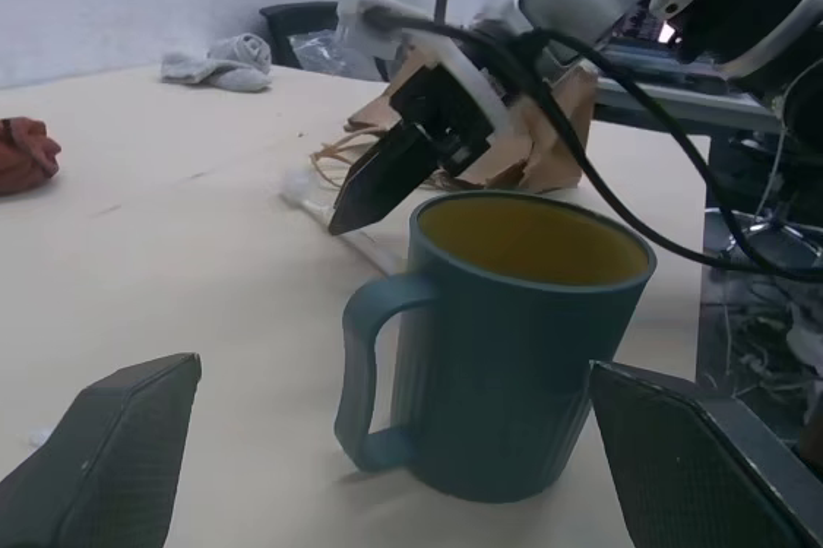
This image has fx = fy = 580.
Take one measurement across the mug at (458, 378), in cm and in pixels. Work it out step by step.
Physical size ≈ 11.7 cm
Edge pixels: (414, 476), (541, 198)
Apparent size = √((541 − 414)² + (476 − 198)²) = 306 px
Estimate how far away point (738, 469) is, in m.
0.065
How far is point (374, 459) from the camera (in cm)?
20.7
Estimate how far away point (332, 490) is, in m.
0.214
